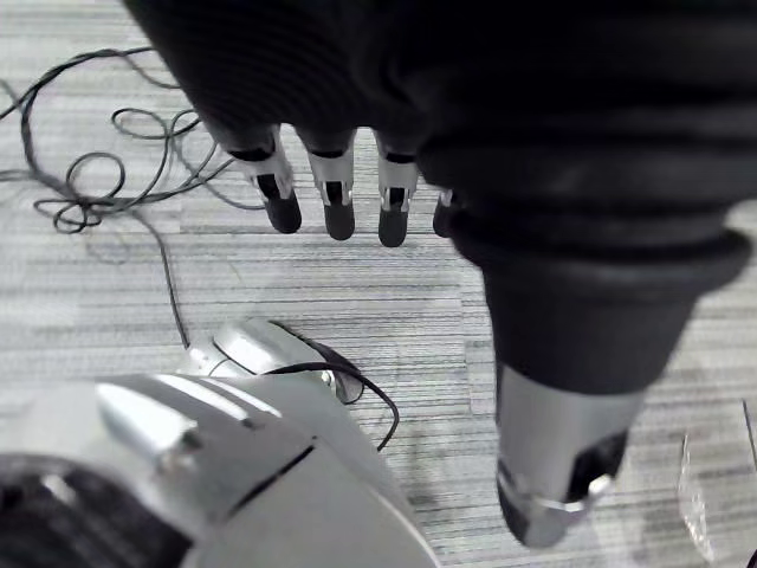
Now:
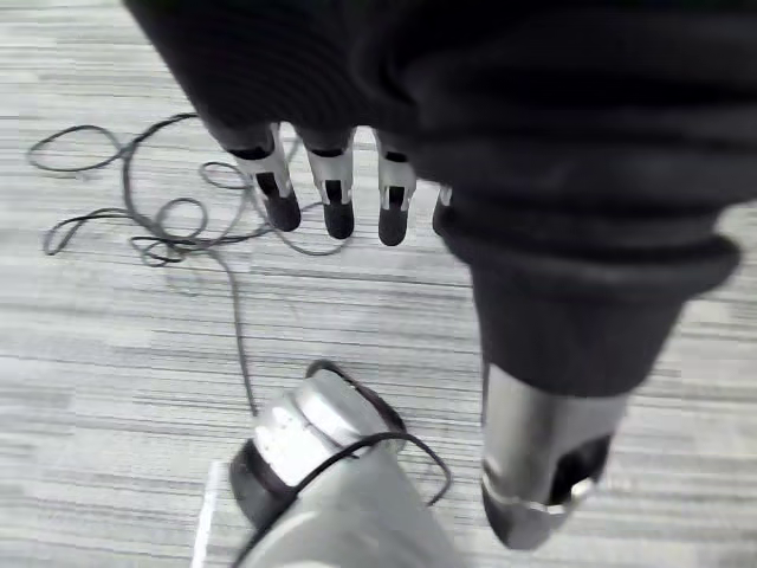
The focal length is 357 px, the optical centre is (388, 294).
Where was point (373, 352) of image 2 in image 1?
[325, 308]
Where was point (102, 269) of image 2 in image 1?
[9, 240]
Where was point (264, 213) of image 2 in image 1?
[191, 165]
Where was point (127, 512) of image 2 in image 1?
hidden
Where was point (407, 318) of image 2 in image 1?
[358, 271]
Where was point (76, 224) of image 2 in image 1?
out of view
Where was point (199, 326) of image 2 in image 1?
[129, 295]
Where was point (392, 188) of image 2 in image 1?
on the gripper
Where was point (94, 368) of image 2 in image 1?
[15, 350]
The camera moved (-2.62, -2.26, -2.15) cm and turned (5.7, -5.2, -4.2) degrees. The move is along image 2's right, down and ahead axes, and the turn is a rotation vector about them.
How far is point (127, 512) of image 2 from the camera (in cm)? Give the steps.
In image 1: hidden, so can't triangulate
Depth ≈ 50.7 cm
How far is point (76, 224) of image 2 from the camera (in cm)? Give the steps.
In image 1: out of view, so can't triangulate
Depth ≈ 64.0 cm
